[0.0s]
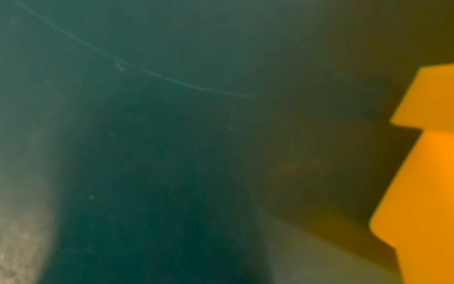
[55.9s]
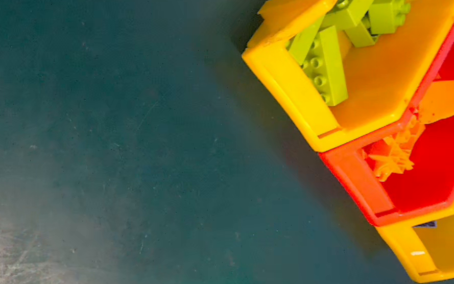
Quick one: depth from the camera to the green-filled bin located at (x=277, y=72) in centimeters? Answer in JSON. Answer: {"result_cm": 28.5}
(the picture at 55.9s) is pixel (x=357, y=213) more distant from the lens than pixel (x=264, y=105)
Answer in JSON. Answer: {"result": true}
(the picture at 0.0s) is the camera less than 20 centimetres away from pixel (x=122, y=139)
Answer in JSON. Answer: {"result": true}
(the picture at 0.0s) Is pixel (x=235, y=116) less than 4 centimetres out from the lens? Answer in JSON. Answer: {"result": false}
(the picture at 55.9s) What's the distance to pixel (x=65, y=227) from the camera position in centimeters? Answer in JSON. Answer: {"result_cm": 23.2}
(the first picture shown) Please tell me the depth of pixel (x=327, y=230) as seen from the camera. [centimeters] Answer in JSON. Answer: {"result_cm": 10.6}
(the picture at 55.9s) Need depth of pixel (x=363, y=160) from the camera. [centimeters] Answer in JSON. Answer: {"result_cm": 35.0}
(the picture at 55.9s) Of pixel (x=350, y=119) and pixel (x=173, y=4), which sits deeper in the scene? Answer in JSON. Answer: {"result": "pixel (x=350, y=119)"}
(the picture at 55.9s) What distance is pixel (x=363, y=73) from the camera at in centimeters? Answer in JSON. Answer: {"result_cm": 34.5}
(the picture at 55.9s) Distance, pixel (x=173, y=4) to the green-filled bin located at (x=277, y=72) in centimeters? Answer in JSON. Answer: {"result_cm": 9.5}
